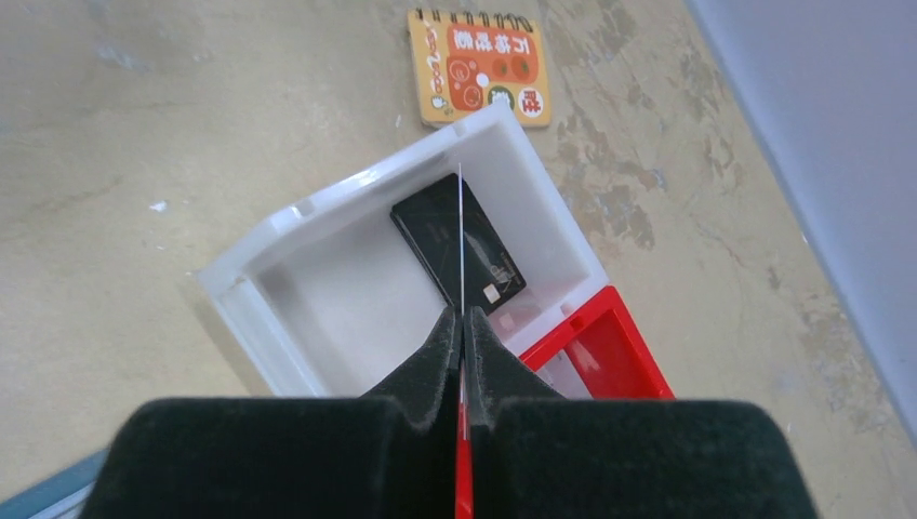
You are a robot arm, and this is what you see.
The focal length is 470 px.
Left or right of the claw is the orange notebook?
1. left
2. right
2. right
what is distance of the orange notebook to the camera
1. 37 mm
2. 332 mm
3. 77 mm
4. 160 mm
2. 332 mm
